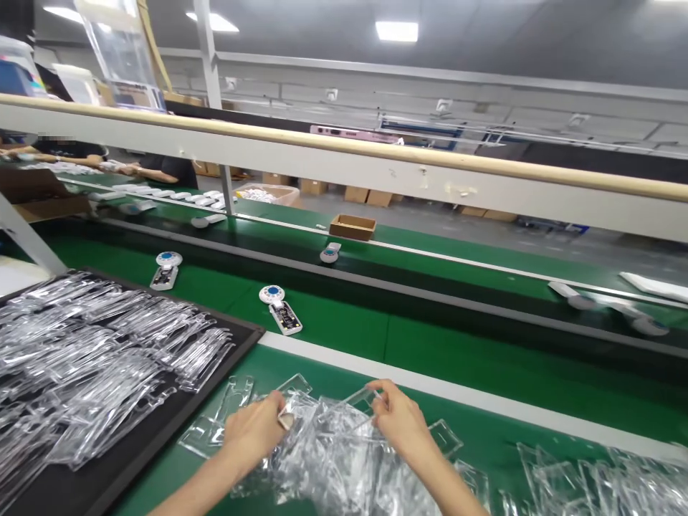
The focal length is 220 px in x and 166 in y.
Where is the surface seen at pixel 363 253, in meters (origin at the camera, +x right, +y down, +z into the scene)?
(0.082, -0.030, 0.982)

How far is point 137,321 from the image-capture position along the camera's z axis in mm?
443

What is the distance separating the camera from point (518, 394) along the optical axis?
19.71 inches

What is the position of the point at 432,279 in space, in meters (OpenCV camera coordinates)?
(0.369, 0.118, 0.964)

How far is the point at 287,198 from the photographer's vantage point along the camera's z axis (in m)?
1.62

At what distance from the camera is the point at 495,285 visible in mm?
961

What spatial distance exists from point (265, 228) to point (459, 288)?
0.98 metres

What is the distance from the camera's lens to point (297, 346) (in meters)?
0.50

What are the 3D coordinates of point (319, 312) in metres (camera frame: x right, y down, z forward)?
(-0.067, 0.195, 0.608)

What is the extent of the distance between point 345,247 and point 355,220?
28.6 centimetres

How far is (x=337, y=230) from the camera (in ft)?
3.42

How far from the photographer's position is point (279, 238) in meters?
1.07

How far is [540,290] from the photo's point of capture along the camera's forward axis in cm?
95.8

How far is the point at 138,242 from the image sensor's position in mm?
880

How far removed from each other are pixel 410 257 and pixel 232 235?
0.90 m

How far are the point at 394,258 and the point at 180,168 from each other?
159.3 centimetres
